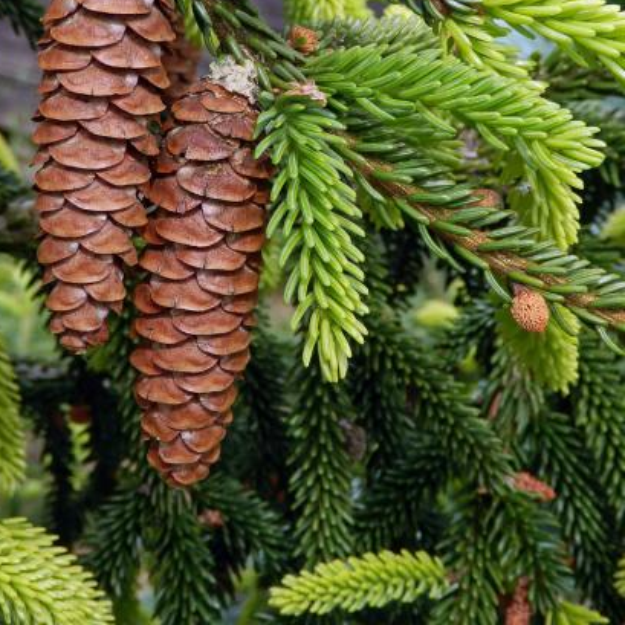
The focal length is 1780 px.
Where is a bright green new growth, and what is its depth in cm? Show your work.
Pixel: (315, 226)
Endpoints: (297, 95), (340, 376)
Span in pixels = √((340 − 297)² + (376 − 95)²) = 284 px
Actual span ≈ 5.3 cm
Depth = focal length × actual span / span in pixels = 1780 × 5.3 / 284 = 33.2 cm
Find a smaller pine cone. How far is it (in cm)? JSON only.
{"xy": [98, 116], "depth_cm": 33.7}
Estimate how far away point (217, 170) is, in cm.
33.8
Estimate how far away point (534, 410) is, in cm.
44.0
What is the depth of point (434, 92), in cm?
33.2
